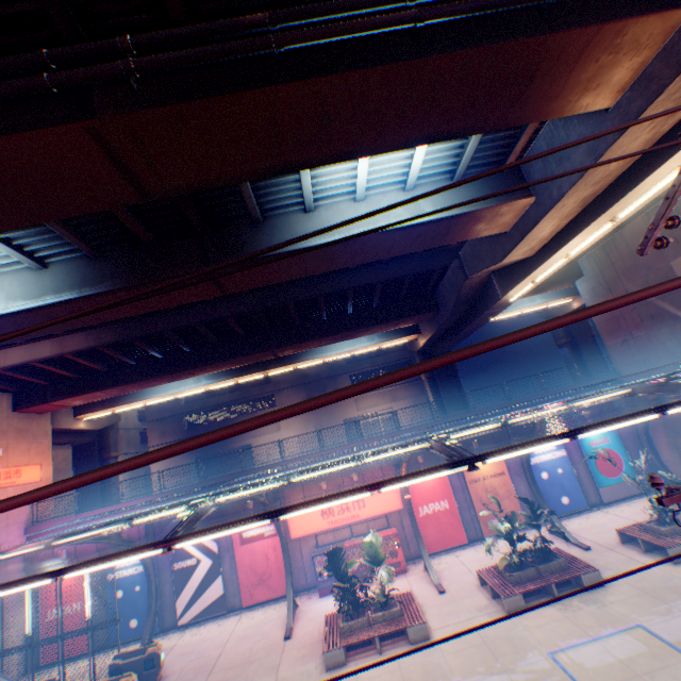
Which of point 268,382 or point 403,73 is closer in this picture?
point 403,73

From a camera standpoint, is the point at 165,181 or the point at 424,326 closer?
the point at 165,181

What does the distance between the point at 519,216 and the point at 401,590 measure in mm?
17586

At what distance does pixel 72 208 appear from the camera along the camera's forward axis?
24.3 feet

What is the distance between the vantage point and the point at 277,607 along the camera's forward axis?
18094 mm

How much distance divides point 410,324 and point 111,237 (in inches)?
715

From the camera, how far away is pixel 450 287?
20.1 m

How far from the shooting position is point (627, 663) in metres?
9.39

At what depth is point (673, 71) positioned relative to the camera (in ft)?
23.0

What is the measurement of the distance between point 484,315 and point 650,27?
1494cm

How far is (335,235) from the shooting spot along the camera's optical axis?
37.2ft

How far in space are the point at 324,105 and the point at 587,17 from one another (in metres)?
5.24

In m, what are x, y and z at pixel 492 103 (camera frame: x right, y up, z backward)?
(3.34, 5.22, -7.51)

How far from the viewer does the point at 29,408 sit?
20781mm

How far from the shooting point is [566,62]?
697 centimetres

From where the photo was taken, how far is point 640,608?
11.3 meters

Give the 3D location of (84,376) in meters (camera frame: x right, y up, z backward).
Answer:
(-16.01, -2.23, -21.30)

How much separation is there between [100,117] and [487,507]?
76.7ft

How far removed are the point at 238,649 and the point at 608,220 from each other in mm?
22539

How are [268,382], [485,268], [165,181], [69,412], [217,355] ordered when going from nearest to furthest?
[165,181], [485,268], [217,355], [69,412], [268,382]

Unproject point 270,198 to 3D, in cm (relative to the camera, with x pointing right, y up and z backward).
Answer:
(-221, 450, -1079)

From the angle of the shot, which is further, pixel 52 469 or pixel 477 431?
pixel 52 469

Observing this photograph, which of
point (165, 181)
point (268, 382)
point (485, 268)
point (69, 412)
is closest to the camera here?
point (165, 181)
